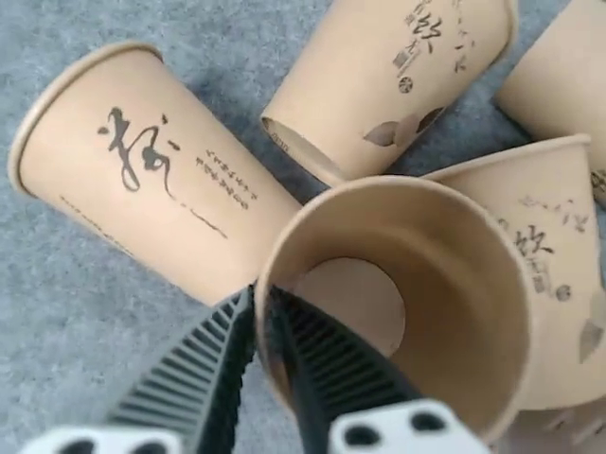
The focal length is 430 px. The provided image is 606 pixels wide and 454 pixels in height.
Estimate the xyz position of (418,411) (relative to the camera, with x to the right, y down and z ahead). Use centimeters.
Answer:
(2.1, 3.3, 7.6)

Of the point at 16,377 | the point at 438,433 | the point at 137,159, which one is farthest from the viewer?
the point at 16,377

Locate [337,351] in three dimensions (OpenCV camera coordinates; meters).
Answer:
(0.008, 0.029, 0.099)

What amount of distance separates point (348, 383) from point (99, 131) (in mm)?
114

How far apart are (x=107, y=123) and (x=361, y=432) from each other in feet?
0.41

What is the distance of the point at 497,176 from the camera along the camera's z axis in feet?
0.57

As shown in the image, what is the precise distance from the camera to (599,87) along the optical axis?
17.2cm

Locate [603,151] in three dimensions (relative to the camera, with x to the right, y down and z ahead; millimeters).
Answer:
(128, -31, 182)

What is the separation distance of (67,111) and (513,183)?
167 mm

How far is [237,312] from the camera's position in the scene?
11.3 cm

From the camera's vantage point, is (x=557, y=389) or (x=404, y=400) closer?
(x=404, y=400)

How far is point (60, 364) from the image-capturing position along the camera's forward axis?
0.21 metres

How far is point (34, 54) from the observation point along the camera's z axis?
233mm

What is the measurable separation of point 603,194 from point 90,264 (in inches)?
9.75

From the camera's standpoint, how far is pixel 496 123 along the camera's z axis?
22.6cm

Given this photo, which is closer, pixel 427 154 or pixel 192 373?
pixel 192 373

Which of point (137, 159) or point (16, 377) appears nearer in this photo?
point (137, 159)

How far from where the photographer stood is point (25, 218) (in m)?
0.22

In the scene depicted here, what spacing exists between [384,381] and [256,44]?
196 millimetres

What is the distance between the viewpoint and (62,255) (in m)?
0.21

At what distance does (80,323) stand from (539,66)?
24.3 centimetres

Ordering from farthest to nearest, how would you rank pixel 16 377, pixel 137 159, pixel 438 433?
pixel 16 377 > pixel 137 159 > pixel 438 433

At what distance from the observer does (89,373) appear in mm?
214
